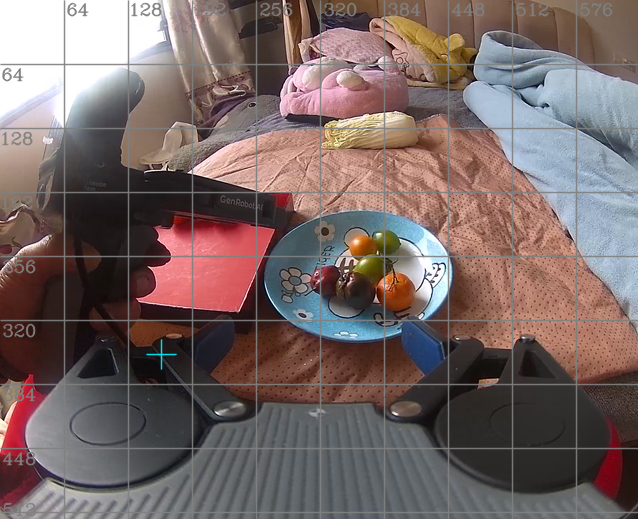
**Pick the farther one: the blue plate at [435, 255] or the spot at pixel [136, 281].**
The blue plate at [435, 255], it's more distant.

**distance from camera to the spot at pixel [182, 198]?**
Looks like 14.2 centimetres.

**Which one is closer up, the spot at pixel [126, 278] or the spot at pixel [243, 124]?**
The spot at pixel [126, 278] is closer to the camera.

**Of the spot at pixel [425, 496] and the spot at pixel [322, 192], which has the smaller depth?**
Looks like the spot at pixel [425, 496].

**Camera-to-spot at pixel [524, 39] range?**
Roughly 59.8 centimetres from the viewpoint.

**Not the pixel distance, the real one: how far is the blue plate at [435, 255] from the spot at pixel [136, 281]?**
approx 29.6 centimetres

